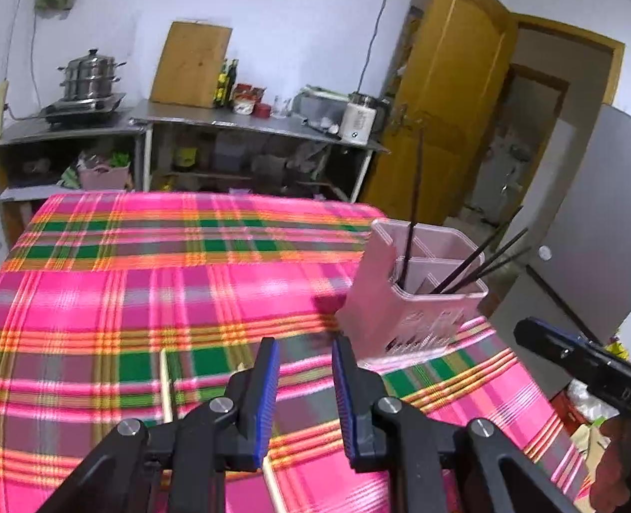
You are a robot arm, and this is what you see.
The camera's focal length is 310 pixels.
- pixel column 63, row 206 distance from viewpoint: 42.3 cm
- extra depth of pixel column 114, row 121 over pixel column 403, row 368: 59.0 cm
- 3D dist pixel column 63, row 206 to pixel column 67, row 236: 12.0 cm
